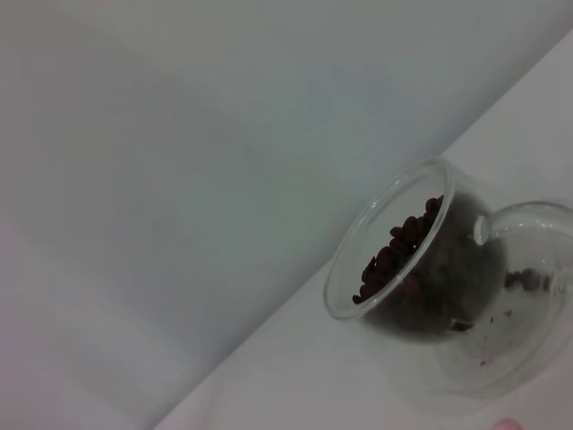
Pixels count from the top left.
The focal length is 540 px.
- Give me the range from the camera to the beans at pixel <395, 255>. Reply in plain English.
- Approximately 26.8 centimeters.
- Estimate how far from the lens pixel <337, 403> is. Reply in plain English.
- It's 35.2 centimeters away.
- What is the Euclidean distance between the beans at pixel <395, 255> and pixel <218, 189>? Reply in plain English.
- Around 27.3 centimeters.
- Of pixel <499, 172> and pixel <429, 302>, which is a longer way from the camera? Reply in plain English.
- Pixel <499, 172> lies farther out.
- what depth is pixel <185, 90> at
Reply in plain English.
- The camera is 46.3 centimeters from pixel <185, 90>.
